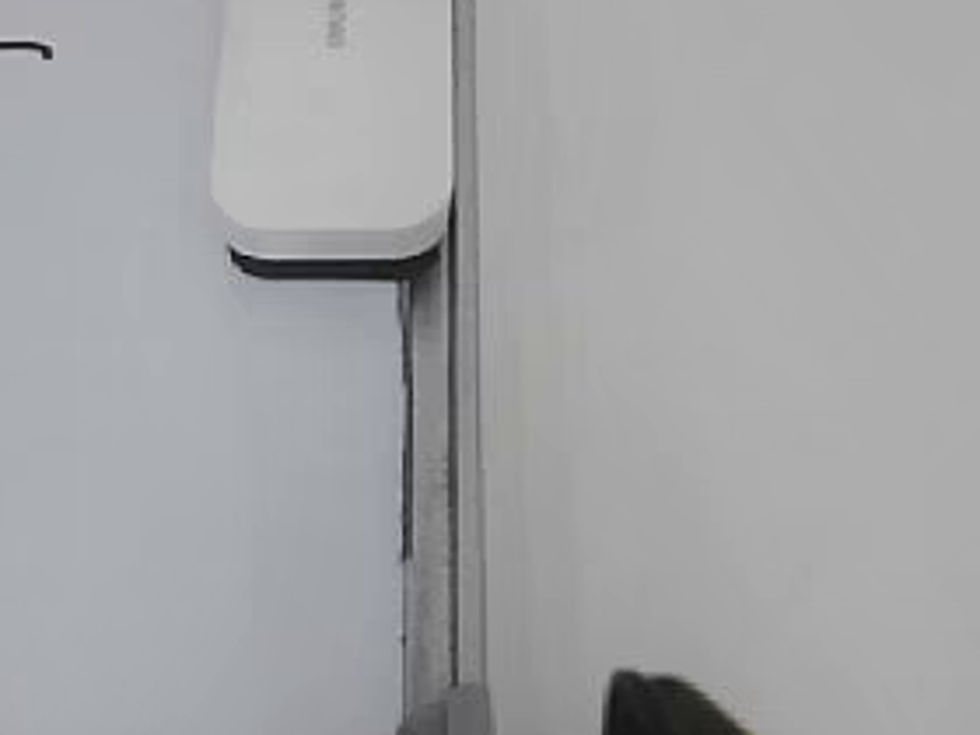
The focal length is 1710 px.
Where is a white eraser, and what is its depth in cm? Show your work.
Pixel: (334, 106)
Edges: (218, 84), (449, 84)
Span in pixels = 449 - 218 = 231 px
Physical span ≈ 6.1 cm
Distance from the camera = focal length × physical span / span in pixels = 1710 × 6.1 / 231 = 45.2 cm
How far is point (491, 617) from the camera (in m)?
0.38
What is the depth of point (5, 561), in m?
0.39
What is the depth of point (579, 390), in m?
0.42
